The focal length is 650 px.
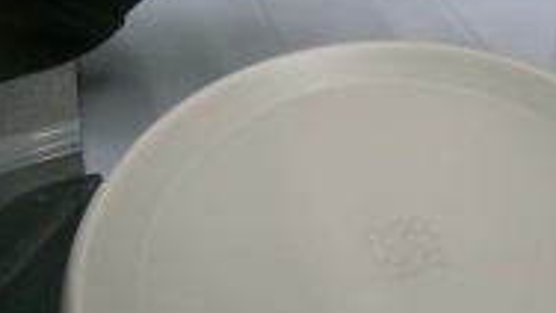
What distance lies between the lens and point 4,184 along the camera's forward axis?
51.54 inches

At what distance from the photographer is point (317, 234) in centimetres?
7.6

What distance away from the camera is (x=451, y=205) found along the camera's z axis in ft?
0.255

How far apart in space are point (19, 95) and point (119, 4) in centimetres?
131.0

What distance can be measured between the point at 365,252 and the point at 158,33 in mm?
310

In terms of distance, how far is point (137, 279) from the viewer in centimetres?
7.3

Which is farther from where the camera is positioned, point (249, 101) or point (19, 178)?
point (19, 178)

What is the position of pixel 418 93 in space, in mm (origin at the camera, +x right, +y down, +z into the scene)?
(20, -9, 91)

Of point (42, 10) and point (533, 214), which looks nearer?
point (533, 214)

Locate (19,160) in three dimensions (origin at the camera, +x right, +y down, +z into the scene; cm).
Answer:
(-51.8, 1.0, 134.2)

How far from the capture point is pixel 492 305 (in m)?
0.068

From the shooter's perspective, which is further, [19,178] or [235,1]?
[19,178]

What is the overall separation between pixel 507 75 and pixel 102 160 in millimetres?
236

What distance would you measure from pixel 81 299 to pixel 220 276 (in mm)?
15

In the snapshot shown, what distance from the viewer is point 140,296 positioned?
0.072m

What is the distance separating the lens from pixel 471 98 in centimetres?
8.9

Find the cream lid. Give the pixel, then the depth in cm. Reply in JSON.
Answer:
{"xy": [418, 287], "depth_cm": 7.0}

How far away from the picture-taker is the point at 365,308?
69mm
